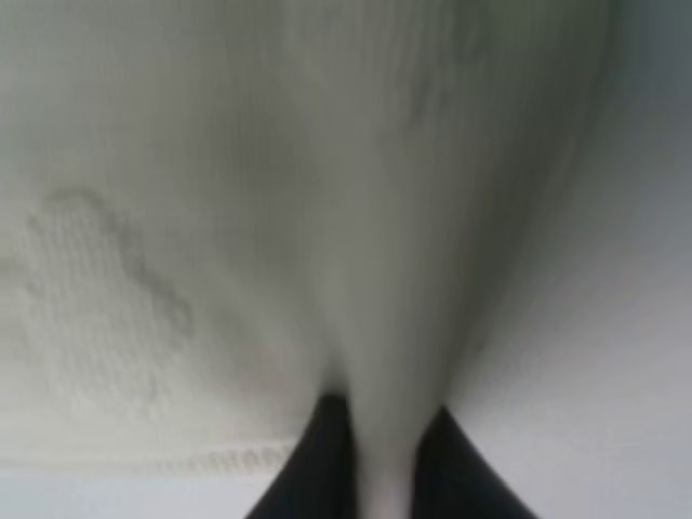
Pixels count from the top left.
Query: Can you tell how far the spot at pixel (281, 334) is from the camera?
A: 11.8 cm B: 22.2 cm C: 42.0 cm
Result: A
Query: Which one's nearer, the spot at pixel (136, 474) or the spot at pixel (25, 178)?
A: the spot at pixel (136, 474) B: the spot at pixel (25, 178)
Result: B
Query: Is the distance from the camera to the spot at pixel (254, 450) smaller than the distance from the camera to the spot at pixel (274, 265)?
A: Yes B: No
Result: B
